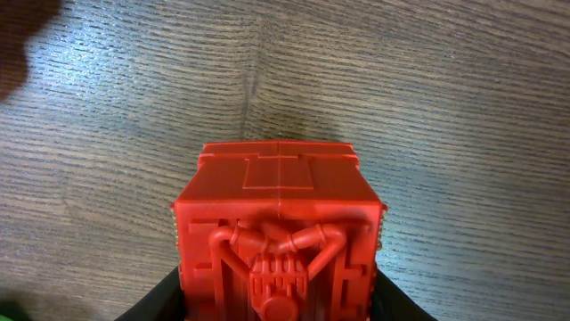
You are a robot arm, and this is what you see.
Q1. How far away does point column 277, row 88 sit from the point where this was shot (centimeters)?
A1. 11.9 centimeters

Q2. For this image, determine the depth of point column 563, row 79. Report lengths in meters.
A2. 0.120 meters

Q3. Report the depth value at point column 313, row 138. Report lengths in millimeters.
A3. 125 millimeters

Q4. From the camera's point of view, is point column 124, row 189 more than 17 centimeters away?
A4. no

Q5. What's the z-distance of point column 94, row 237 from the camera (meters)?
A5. 0.138 meters

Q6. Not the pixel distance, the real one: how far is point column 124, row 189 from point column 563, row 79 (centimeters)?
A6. 19.5 centimeters

